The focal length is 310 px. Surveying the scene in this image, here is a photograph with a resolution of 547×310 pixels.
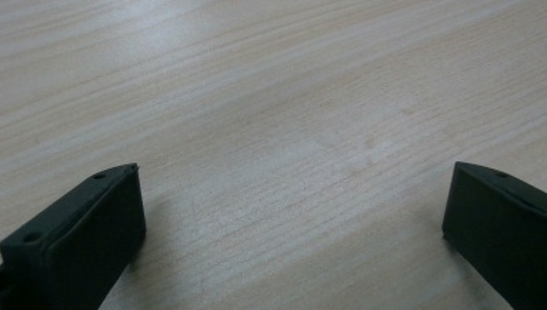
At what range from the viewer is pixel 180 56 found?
0.149 meters

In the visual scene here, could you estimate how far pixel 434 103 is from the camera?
142mm

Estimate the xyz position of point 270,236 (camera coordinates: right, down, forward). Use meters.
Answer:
(-0.001, 0.031, 0.119)

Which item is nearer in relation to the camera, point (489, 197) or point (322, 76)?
point (489, 197)

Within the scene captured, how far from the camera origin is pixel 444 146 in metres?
0.135

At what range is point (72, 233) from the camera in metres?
0.061

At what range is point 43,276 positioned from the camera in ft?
0.185

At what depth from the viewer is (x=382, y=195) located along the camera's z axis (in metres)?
0.127

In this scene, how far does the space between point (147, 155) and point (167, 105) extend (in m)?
0.025

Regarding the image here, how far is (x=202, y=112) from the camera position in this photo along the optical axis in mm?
137

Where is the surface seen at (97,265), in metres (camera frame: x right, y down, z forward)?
(-0.041, 0.025, 0.071)

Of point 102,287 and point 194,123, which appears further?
point 194,123

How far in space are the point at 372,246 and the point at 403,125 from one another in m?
0.056

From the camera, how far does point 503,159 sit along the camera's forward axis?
133 millimetres

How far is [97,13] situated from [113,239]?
0.135 meters

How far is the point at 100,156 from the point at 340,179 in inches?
3.99

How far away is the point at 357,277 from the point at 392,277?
13mm

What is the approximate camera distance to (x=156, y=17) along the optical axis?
6.26 inches

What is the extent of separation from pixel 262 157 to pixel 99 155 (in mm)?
69

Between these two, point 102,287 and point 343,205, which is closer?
point 102,287

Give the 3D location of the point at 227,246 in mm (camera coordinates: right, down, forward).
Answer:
(-17, 35, 117)
